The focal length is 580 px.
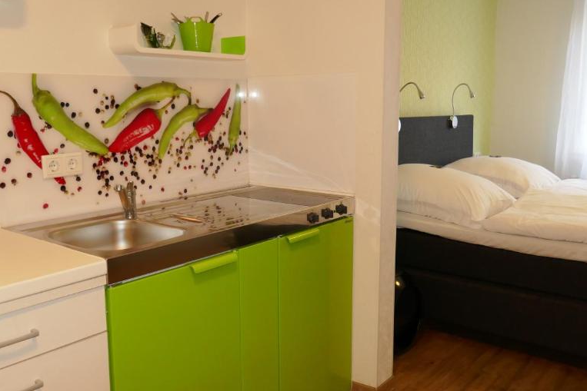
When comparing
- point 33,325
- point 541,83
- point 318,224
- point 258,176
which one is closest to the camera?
point 33,325

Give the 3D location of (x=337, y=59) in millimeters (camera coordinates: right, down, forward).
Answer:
(190, -591, 2510)

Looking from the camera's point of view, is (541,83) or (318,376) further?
(541,83)

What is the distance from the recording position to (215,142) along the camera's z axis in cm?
270

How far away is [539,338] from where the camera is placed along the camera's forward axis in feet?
9.53

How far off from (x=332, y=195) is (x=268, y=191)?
1.13 feet

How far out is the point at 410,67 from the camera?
407cm

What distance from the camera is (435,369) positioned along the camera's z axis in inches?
115

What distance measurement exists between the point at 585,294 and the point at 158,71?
221 cm

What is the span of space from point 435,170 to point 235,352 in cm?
186

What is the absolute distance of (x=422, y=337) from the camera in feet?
10.8

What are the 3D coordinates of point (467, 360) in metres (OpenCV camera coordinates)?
(0.89, 0.85, 3.02)

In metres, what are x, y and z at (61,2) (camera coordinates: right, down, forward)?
(-0.82, -0.68, 2.03)

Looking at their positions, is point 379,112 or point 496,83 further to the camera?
point 496,83

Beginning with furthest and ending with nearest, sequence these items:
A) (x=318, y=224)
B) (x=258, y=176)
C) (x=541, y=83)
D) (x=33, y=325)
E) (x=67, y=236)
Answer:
(x=541, y=83), (x=258, y=176), (x=318, y=224), (x=67, y=236), (x=33, y=325)

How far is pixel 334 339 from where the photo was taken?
8.34 ft

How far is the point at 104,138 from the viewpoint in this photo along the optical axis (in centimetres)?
222

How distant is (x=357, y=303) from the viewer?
2.61 metres

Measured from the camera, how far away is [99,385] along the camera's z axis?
1.57 meters

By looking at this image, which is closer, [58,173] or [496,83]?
[58,173]

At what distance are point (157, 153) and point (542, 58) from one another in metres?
3.98

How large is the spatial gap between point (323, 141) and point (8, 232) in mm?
1354

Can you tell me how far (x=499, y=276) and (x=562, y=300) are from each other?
31 cm
